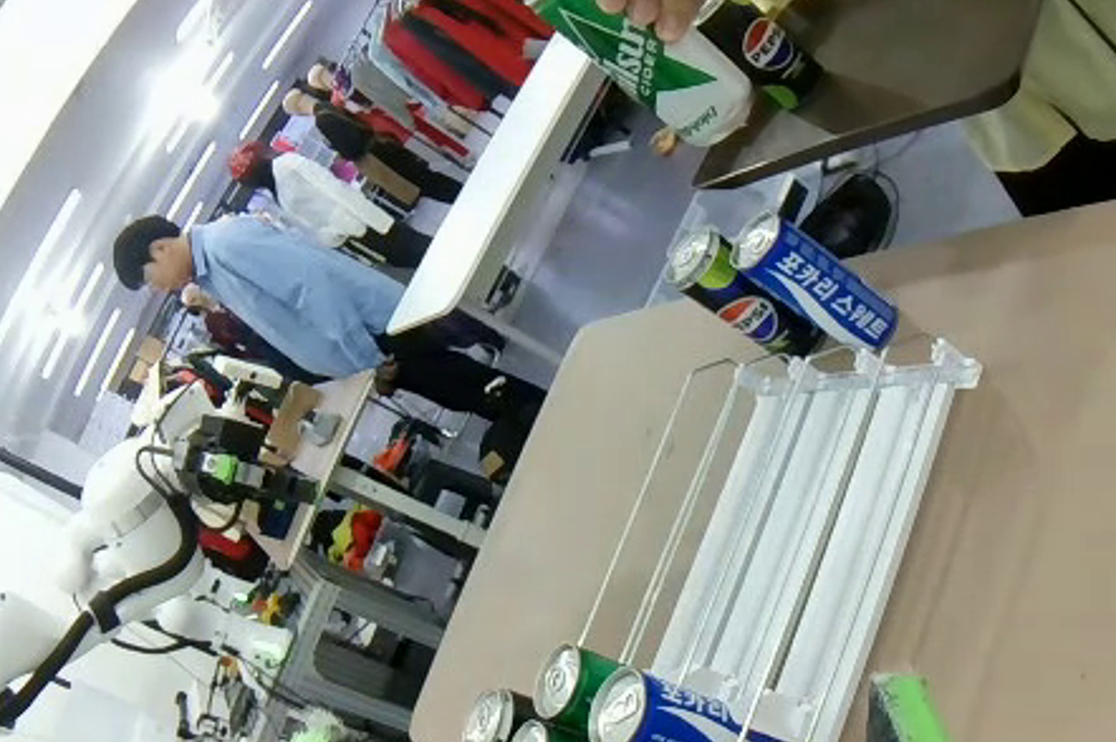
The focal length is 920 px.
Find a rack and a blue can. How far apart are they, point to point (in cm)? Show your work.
Rack: pixel (791, 523), depth ≈ 68.0 cm
Blue can: pixel (781, 258), depth ≈ 64.1 cm
Offset in the image plane ≈ 19.0 cm
Depth offset = 68.0 − 64.1 = 3.9 cm
Total distance = √(offset in the image plane² + depth offset²) = √(19.0² + 3.9²) = 19.4 cm
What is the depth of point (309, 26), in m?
3.99
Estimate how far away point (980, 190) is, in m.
2.06
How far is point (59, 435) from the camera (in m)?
3.82
